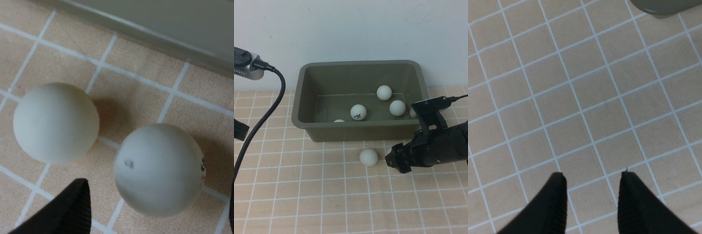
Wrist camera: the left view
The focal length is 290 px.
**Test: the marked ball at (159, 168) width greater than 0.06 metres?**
No

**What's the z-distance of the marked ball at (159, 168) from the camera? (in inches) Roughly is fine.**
Around 4 inches

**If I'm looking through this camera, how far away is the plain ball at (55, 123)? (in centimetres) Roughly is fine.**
Around 13 centimetres

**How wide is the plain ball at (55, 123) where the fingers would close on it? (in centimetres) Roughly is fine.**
Around 4 centimetres

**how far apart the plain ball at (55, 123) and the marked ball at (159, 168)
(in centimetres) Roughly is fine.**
Around 5 centimetres

